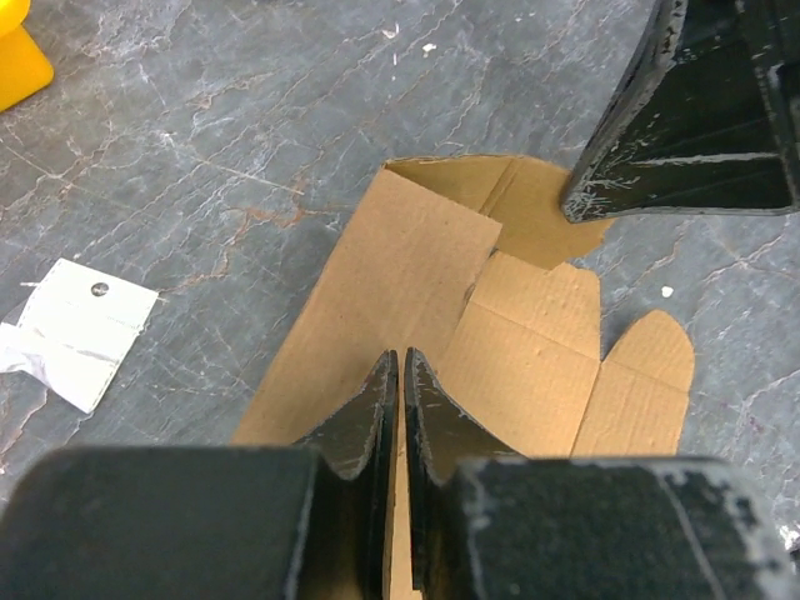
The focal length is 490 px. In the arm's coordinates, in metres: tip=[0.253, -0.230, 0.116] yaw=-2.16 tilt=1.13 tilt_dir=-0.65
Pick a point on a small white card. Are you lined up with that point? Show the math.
Small white card: at (73, 334)
Going straight down, the gripper lands at: (379, 390)
Offset right in the picture ≈ -0.146 m
Offset up in the picture ≈ 0.025 m
Picture right, in the arm's axes = (cos(yaw), sin(yaw)) = (cos(-2.16), sin(-2.16)) = (-0.556, -0.831)
Picture up, in the arm's axes = (-sin(yaw), cos(yaw)) = (0.831, -0.556)
Move = offset right × picture right + offset up × picture up = -0.146 × (-0.556, -0.831) + 0.025 × (0.831, -0.556) = (0.102, 0.107) m
New position = tip + move = (0.253, -0.230) + (0.102, 0.107) = (0.355, -0.123) m
Distance to move = √(0.102² + 0.107²) = 0.148 m
Lined up (within 0.02 m)? 0.148 ≥ 0.02, so no
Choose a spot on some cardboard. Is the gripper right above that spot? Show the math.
Cardboard: at (504, 321)
Going straight down, the gripper lands at: (379, 390)
Offset right in the picture ≈ 0.066 m
Offset up in the picture ≈ 0.036 m
Picture right, in the arm's axes = (cos(yaw), sin(yaw)) = (cos(-2.16), sin(-2.16)) = (-0.556, -0.831)
Picture up, in the arm's axes = (-sin(yaw), cos(yaw)) = (0.831, -0.556)
Move = offset right × picture right + offset up × picture up = 0.066 × (-0.556, -0.831) + 0.036 × (0.831, -0.556) = (-0.007, -0.075) m
New position = tip + move = (0.253, -0.230) + (-0.007, -0.075) = (0.246, -0.305) m
Distance to move = √((-0.007)² + (-0.075)²) = 0.075 m
Lined up (within 0.02 m)? 0.075 ≥ 0.02, so no
